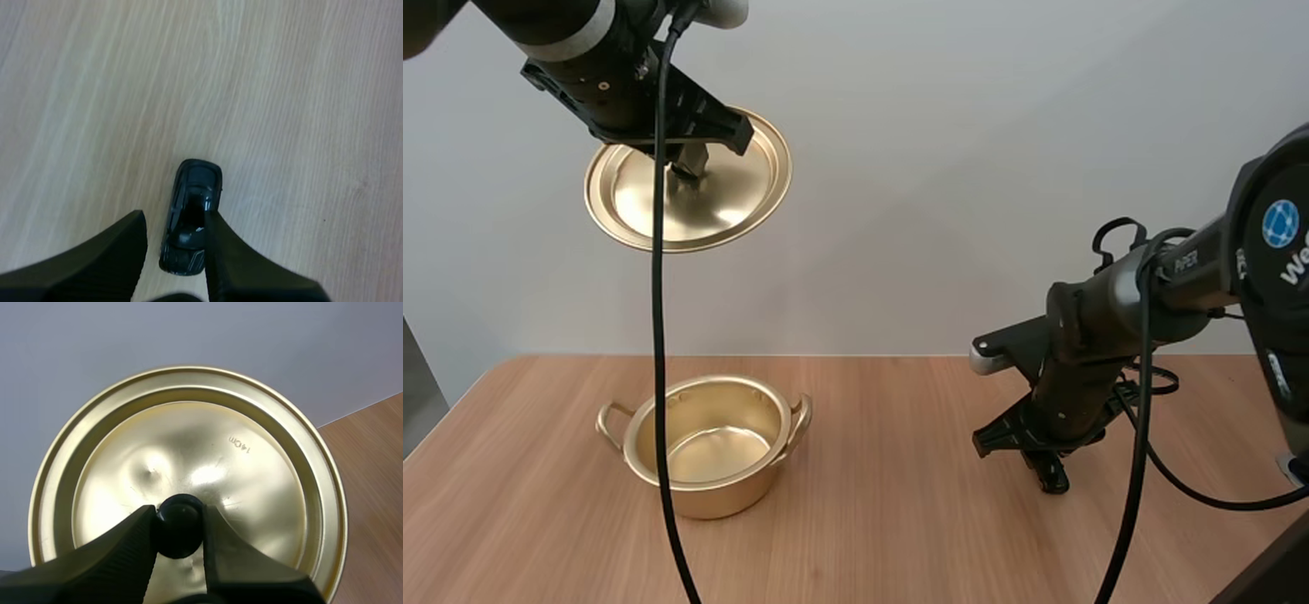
The camera's distance to the car at (192,189) comes out to 0.136 m.
The picture puts point (79,94) at a depth of 0.146 m.
The estimated depth of point (59,88) from the camera is 0.144 m.
